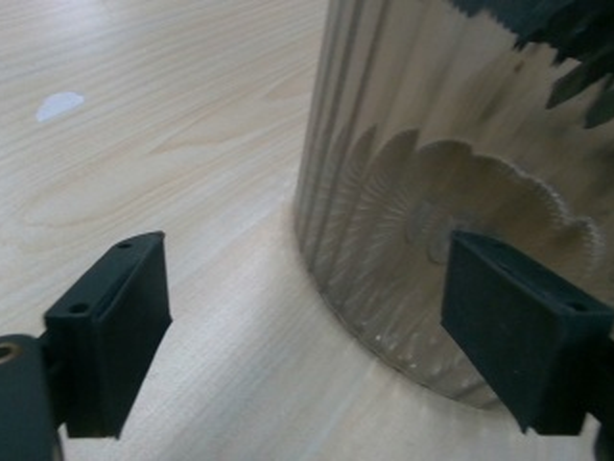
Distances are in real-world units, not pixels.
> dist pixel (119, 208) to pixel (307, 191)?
90 mm
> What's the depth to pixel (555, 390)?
68 mm
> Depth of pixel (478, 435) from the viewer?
160 mm
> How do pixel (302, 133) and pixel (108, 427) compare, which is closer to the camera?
Pixel (108, 427)
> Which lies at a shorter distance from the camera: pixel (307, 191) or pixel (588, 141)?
Pixel (588, 141)
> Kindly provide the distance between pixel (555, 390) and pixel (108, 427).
73 mm
